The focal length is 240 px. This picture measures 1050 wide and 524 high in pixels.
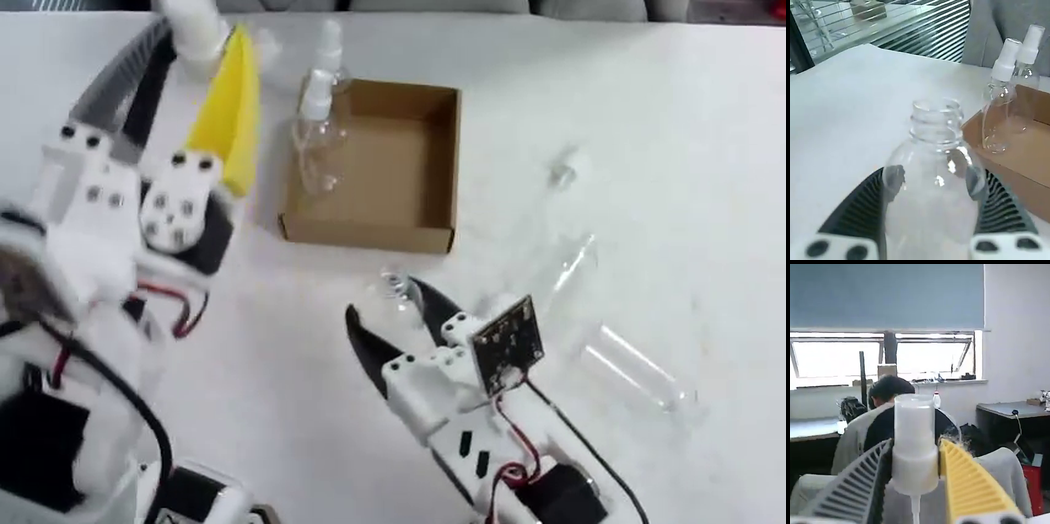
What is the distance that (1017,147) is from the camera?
32.9 centimetres

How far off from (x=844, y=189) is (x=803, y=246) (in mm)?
266

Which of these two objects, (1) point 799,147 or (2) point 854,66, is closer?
(1) point 799,147

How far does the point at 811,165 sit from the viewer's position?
0.37 metres

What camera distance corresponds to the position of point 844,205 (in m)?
0.09

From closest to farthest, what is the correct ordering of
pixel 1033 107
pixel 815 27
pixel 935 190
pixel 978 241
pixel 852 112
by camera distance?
pixel 978 241, pixel 935 190, pixel 1033 107, pixel 852 112, pixel 815 27

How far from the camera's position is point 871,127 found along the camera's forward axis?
420 mm

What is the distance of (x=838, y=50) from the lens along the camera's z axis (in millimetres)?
785

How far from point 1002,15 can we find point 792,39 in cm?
51.9

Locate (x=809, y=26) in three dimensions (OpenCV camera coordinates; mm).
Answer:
(-308, -288, 710)

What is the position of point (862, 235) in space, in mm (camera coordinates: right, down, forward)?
(-19, 36, 84)

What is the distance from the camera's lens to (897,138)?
1.267 feet

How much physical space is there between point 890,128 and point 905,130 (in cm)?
2.7

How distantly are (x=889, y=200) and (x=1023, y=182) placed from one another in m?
0.17

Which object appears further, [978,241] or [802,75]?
[802,75]

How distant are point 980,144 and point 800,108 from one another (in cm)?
37.0

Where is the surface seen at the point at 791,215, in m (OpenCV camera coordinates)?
(-0.156, 0.104, 0.310)

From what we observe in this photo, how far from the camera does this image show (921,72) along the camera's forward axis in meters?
0.55

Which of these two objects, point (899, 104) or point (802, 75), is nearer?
point (899, 104)

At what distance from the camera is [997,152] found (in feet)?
1.07

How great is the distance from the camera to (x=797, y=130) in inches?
17.75

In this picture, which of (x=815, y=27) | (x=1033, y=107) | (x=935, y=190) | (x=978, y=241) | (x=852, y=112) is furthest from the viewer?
(x=815, y=27)

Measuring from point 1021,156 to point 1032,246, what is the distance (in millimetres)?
263
